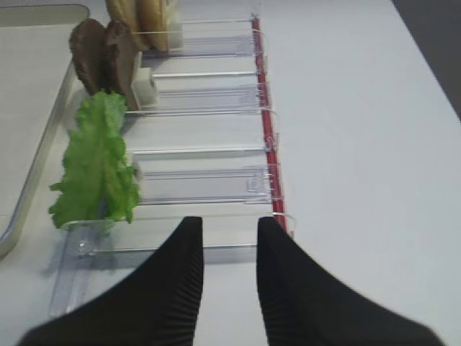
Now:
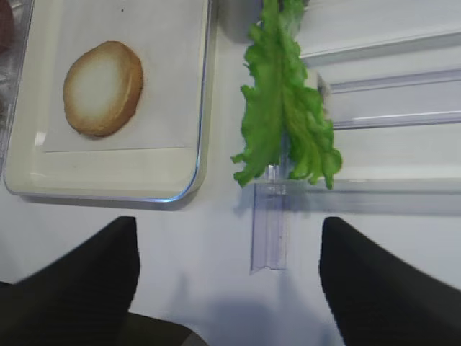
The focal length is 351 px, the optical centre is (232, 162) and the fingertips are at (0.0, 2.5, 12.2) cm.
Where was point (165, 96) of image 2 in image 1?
out of view
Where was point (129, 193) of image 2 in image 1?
out of view
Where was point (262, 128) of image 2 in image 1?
[80, 169]
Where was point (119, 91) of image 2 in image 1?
out of view
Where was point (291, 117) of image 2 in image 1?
[107, 178]
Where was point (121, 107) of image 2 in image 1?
out of view
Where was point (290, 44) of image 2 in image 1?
[111, 121]
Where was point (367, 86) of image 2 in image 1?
[171, 175]
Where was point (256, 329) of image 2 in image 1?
out of view
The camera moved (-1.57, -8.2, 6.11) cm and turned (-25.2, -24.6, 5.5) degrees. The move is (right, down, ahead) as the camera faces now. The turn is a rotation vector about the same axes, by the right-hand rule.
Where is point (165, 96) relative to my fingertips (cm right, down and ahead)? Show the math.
Match in image 1: out of view, so can't triangulate
Estimated depth ≈ 32.8 cm
Right of the camera = (x - centre x) × depth / focal length = (165 - 232) × 32.8 / 351 = -6.3 cm
Down from the camera = (y - centre y) × depth / focal length = (96 - 162) × 32.8 / 351 = -6.2 cm
Offset = (right, down, depth) - fingertips = (-6.3, -6.2, 32.8) - (0.0, 2.5, 12.2) = (-6.3, -8.7, 20.6) cm
Is that point where the fingertips would close? no
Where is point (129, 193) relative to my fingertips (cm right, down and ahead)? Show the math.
Match in image 1: out of view, so can't triangulate
Estimated depth ≈ 31.7 cm
Right of the camera = (x - centre x) × depth / focal length = (129 - 232) × 31.7 / 351 = -9.3 cm
Down from the camera = (y - centre y) × depth / focal length = (193 - 162) × 31.7 / 351 = 2.8 cm
Offset = (right, down, depth) - fingertips = (-9.3, 2.8, 31.7) - (0.0, 2.5, 12.2) = (-9.3, 0.3, 19.5) cm
Is that point where the fingertips would close? no
